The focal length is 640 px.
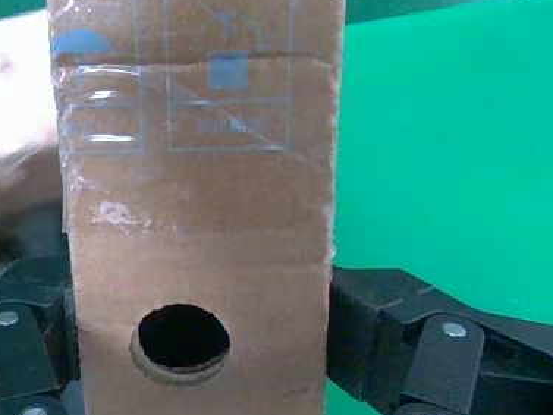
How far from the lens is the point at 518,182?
0.633 metres

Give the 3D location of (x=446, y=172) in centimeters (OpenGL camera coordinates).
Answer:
(15.0, 3.2, -62.9)

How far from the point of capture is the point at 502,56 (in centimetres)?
63.3

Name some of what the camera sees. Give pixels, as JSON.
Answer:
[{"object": "box", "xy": [197, 170]}]

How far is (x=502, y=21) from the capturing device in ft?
2.079

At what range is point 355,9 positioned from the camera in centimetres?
62.8

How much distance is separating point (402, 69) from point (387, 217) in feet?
0.451

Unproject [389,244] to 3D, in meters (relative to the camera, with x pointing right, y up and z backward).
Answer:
(0.100, -0.035, -0.626)

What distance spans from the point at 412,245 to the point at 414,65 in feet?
0.546

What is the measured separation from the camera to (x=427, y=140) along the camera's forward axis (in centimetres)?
62.8

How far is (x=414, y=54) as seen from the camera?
62.8 centimetres

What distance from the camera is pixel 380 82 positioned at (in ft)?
2.054

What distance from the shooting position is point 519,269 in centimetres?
63.3
